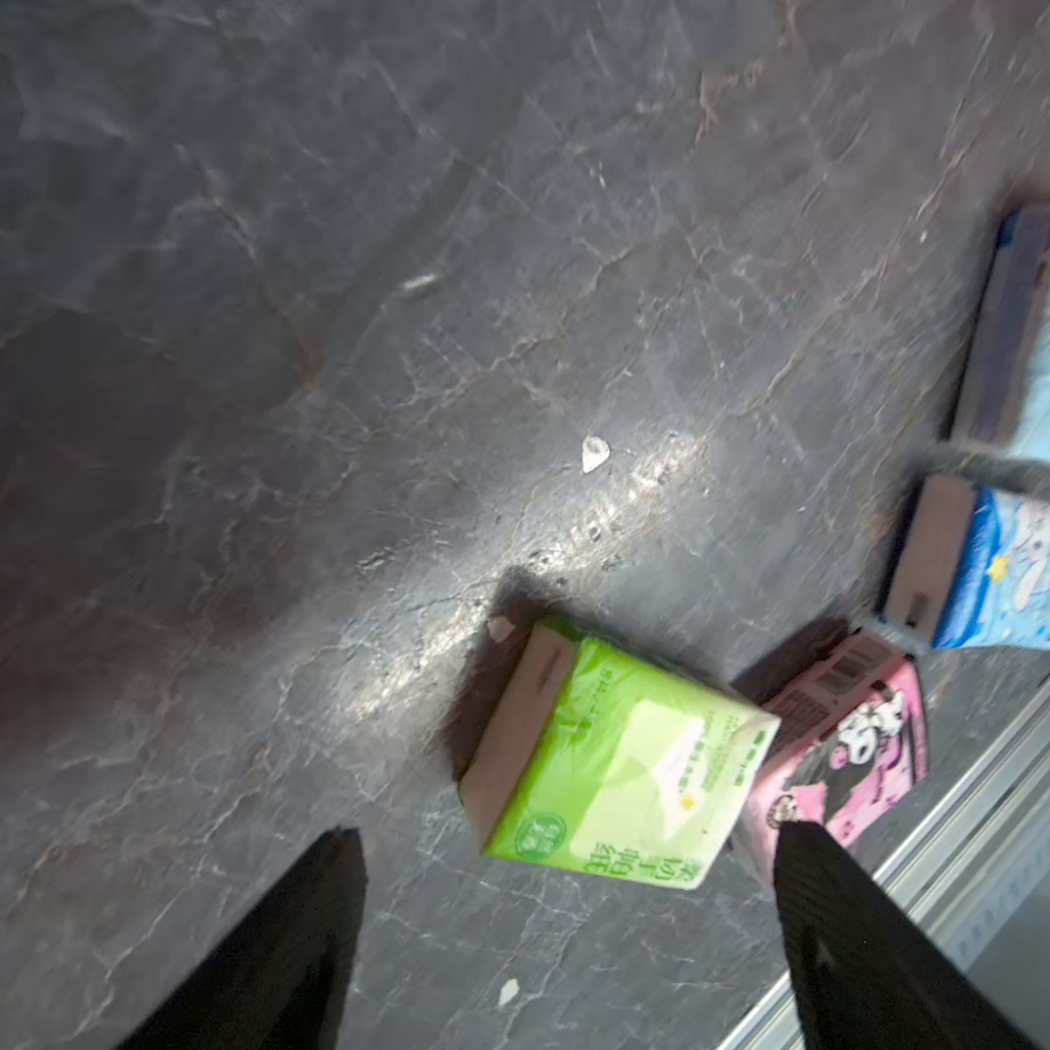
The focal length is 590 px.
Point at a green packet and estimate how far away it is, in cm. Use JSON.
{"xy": [620, 756], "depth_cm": 14.1}
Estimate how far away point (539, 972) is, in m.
0.189
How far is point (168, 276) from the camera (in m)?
0.105
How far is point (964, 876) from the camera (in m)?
0.299
